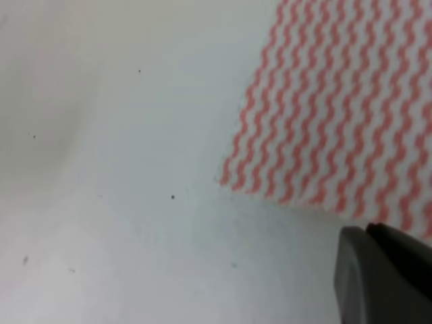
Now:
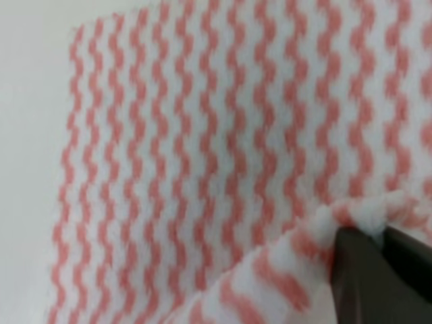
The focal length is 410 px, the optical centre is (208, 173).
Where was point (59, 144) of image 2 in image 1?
[261, 44]
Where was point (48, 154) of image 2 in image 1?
[253, 50]
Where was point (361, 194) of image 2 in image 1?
out of view
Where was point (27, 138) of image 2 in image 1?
[240, 39]
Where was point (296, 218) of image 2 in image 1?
[415, 98]
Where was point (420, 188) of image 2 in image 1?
out of view
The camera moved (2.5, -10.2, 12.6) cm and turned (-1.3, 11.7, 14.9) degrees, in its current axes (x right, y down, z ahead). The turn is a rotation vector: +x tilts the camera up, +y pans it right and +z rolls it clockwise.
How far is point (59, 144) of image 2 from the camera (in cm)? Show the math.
Match in image 1: (261, 44)
Lens distortion: small
Without the rotation = (261, 44) rotated by (1.3, -11.7, -14.9) degrees = (141, 35)
Shift in y = 35 - 144 = -109 px
Pixels from centre = 35 - 173 = -138 px
Depth = (focal length * move down - pixels from centre * move ahead) / shift = (410 * (-10.2) - (-138) * 12.6) / (-109) = (-4182 - (-1738.8)) / (-109) = -2443.2 / (-109) = 22.4 cm
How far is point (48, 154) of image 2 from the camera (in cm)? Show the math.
Match in image 1: (253, 50)
Lens distortion: small
Without the rotation = (253, 50) rotated by (1.3, -11.7, -14.9) degrees = (135, 42)
Shift in y = 42 - 154 = -112 px
Pixels from centre = 42 - 173 = -131 px
Depth = (focal length * move down - pixels from centre * move ahead) / shift = (410 * (-10.2) - (-131) * 12.6) / (-112) = (-4182 - (-1650.6)) / (-112) = -2531.4 / (-112) = 22.6 cm
